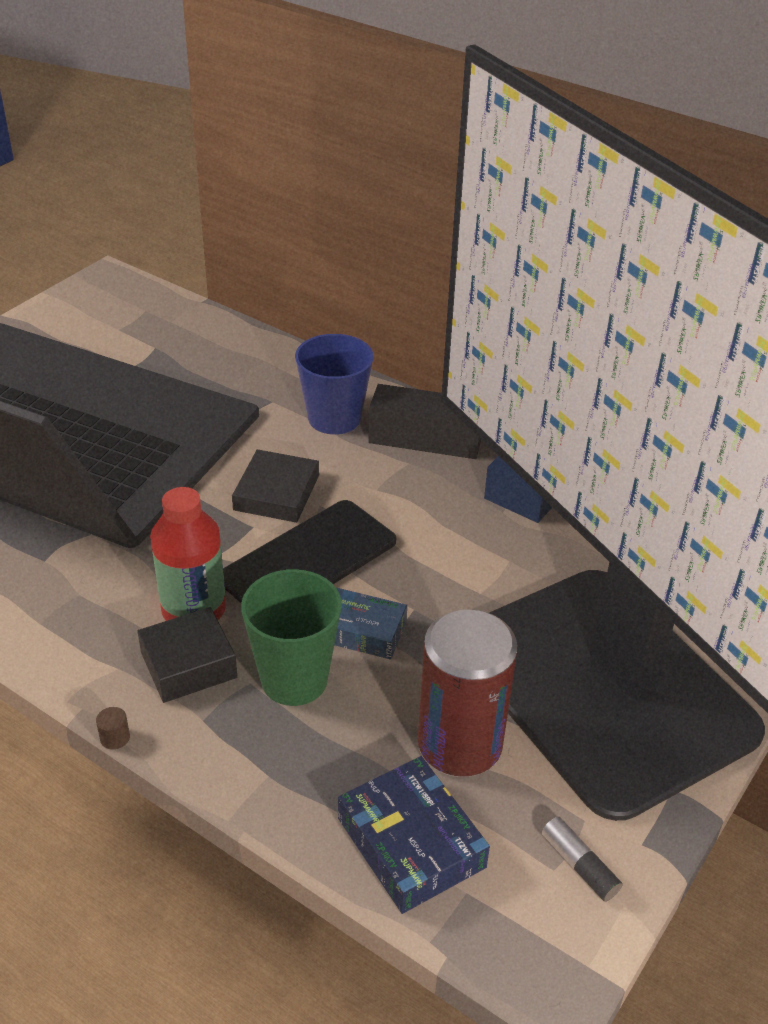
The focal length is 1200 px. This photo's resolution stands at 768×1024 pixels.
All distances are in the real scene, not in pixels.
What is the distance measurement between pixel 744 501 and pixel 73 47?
3192mm

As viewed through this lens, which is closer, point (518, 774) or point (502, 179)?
point (502, 179)

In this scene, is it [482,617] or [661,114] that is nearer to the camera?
[482,617]

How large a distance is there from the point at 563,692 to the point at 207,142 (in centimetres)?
91.1

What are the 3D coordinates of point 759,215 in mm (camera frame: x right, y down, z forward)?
(209, -165, 667)

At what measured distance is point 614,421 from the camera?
839 mm

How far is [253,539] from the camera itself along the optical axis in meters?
1.101

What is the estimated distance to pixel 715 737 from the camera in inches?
36.72

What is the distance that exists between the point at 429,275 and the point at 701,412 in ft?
2.368

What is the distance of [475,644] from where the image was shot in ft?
2.784

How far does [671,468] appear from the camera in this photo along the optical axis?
801 mm

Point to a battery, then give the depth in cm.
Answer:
(582, 859), 84.1 cm

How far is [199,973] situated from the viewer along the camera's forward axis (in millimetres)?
1446

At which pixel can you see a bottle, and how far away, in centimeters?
(187, 557), 96.0 centimeters

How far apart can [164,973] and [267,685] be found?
671mm

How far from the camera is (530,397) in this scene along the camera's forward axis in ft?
3.027

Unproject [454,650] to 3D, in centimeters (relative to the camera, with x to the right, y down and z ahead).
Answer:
(5.0, 9.7, 84.4)

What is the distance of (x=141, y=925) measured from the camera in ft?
4.889
